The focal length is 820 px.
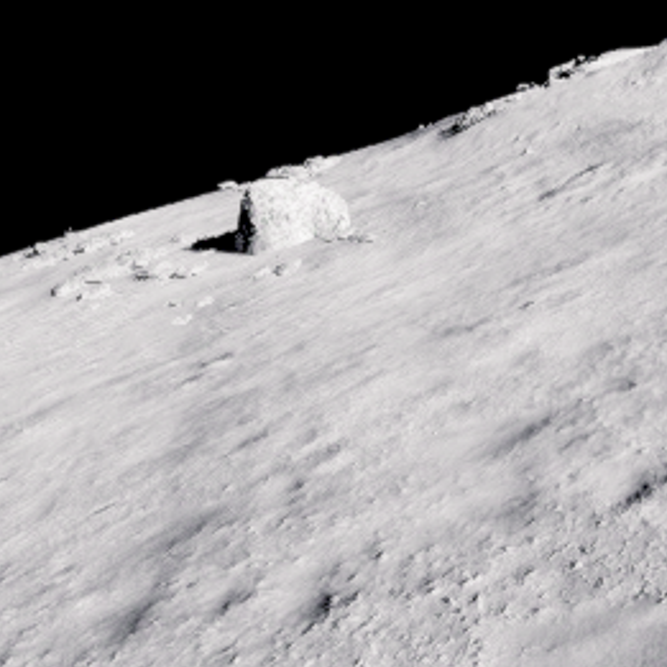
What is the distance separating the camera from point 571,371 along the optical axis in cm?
1158

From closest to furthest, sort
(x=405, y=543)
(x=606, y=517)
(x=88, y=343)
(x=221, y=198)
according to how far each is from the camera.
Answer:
(x=606, y=517)
(x=405, y=543)
(x=88, y=343)
(x=221, y=198)

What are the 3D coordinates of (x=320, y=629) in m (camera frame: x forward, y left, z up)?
(7.78, 0.20, -2.57)

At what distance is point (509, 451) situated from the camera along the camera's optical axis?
9.98m

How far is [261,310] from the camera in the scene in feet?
63.1

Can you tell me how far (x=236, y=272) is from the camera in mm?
23214

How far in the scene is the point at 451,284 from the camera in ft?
56.2

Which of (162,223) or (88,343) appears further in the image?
(162,223)

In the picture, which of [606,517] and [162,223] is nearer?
[606,517]

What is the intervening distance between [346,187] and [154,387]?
1806cm

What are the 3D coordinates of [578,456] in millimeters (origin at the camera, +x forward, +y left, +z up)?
(9379, -2425, -1192)

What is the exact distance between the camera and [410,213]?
24.7 metres

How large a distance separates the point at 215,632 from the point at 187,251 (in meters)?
19.8

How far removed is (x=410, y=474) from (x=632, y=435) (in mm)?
2388

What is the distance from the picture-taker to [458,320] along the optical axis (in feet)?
49.0

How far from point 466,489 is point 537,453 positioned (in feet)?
3.02

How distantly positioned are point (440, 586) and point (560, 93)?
30606 millimetres

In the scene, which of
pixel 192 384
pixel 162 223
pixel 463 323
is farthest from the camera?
pixel 162 223

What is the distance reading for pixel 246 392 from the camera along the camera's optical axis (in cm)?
1467

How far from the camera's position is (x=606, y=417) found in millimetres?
10014

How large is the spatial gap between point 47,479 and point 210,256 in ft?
43.0

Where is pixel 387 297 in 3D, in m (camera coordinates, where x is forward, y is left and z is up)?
(17.58, -0.98, 0.82)

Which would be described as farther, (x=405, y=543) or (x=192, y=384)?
(x=192, y=384)
